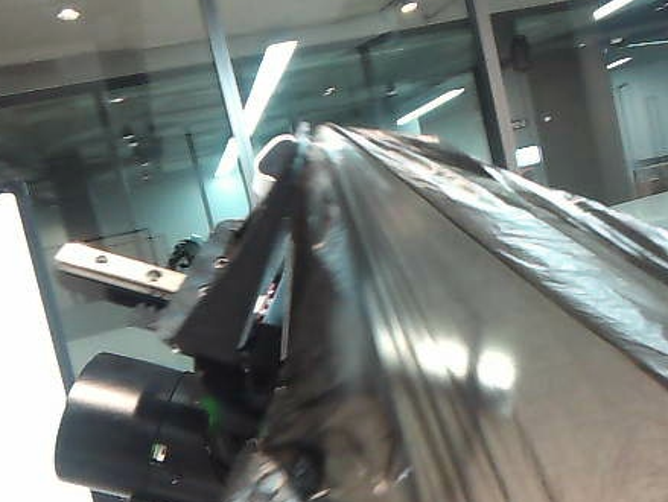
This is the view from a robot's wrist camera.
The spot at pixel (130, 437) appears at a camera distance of 30.1cm.
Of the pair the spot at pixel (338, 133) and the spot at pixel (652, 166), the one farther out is the spot at pixel (652, 166).
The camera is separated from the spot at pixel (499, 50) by 299.6cm.
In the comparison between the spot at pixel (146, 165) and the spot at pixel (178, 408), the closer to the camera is the spot at pixel (178, 408).
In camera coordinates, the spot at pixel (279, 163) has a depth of 20.1cm.
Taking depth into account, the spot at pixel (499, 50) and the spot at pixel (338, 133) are 300.7cm apart.
